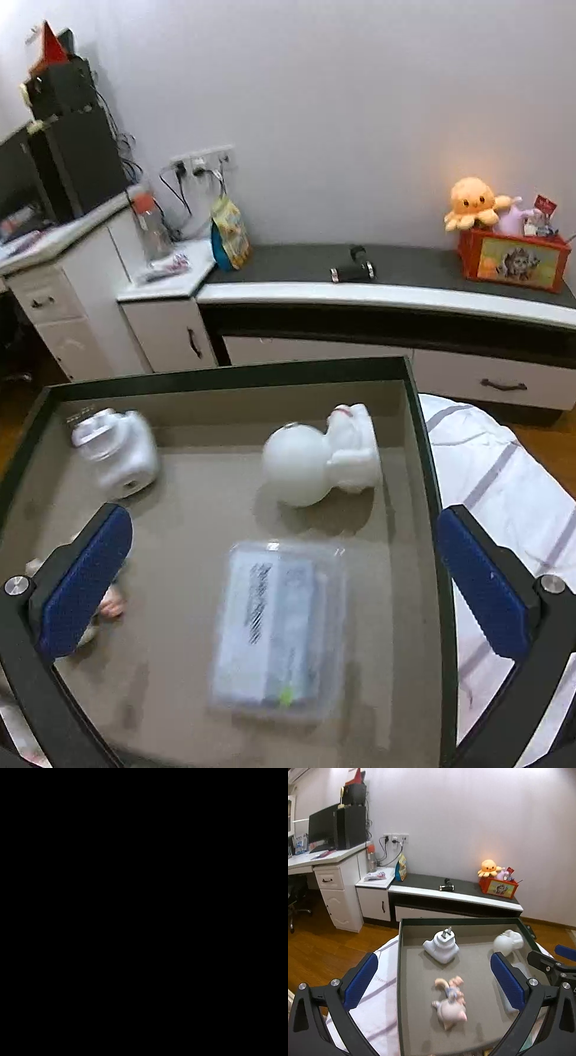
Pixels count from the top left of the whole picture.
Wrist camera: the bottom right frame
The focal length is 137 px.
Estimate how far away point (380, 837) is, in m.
1.083
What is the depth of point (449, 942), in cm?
23.1
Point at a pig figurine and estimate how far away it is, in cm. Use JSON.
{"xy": [450, 1001], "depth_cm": 15.7}
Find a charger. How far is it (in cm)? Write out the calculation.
Location: (442, 946)
Edge pixels: (430, 956), (454, 938)
Size in the image = √((454 − 430)² + (956 − 938)²) = 30 px
True size ≈ 5.4 cm
Depth = focal length × true size / size in the image = 137 × 5.4 / 30 = 24.7 cm
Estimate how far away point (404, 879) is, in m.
1.181
